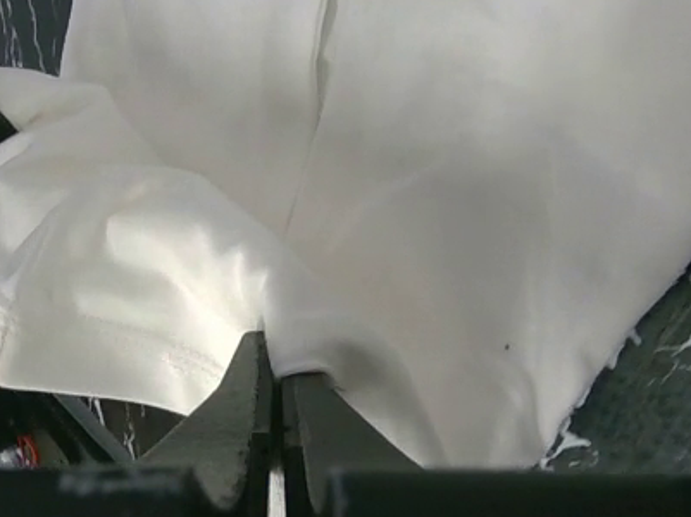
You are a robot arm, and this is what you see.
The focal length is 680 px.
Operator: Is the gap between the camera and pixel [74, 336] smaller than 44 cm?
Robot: Yep.
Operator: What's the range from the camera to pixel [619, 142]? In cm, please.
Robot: 15.0 cm.
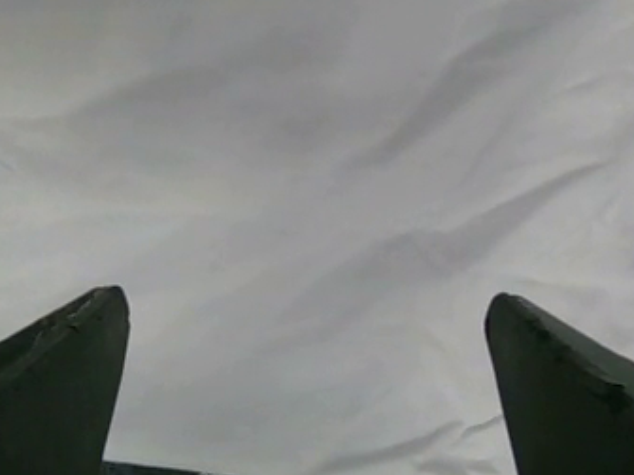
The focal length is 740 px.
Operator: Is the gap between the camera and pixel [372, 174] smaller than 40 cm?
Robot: Yep.
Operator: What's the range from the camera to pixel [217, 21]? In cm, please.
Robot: 20.4 cm.
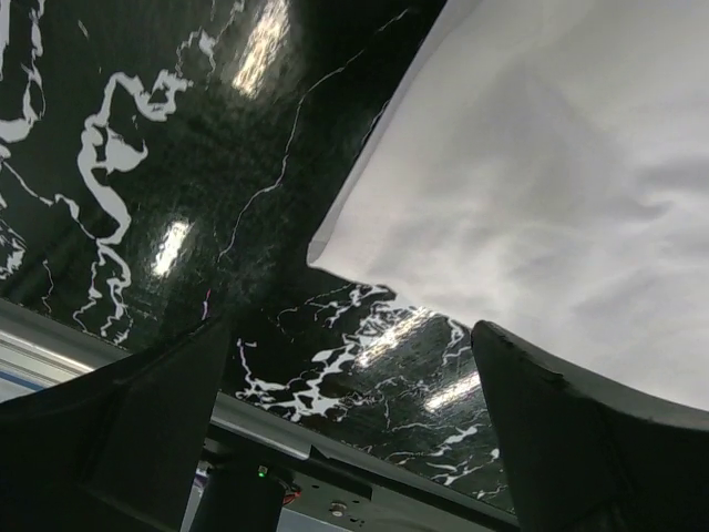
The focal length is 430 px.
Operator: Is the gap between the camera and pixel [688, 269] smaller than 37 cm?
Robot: Yep.
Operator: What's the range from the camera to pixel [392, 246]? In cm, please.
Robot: 17.7 cm.
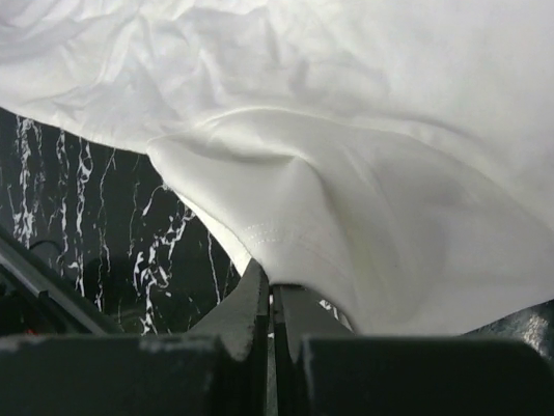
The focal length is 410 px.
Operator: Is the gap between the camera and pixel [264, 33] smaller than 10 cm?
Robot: Nope.
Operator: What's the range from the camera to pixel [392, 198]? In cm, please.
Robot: 19.8 cm.
